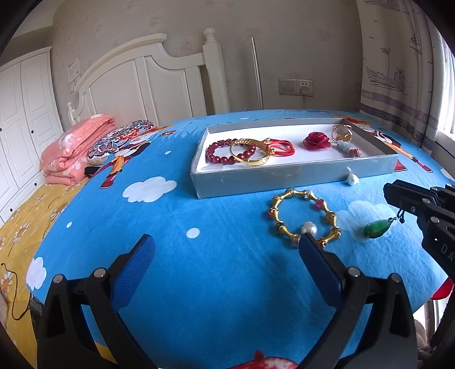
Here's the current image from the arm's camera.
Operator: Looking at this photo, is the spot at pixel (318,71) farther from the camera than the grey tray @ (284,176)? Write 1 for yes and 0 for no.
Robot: 1
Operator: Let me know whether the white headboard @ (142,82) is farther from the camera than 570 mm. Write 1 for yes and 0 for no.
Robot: 1
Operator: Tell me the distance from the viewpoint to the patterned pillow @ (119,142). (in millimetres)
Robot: 606 mm.
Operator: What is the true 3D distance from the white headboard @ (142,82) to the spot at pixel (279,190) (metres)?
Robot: 1.047 m.
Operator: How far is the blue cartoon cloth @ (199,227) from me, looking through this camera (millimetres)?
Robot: 161 mm.
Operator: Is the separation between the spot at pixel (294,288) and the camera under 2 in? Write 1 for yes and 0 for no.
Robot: 0
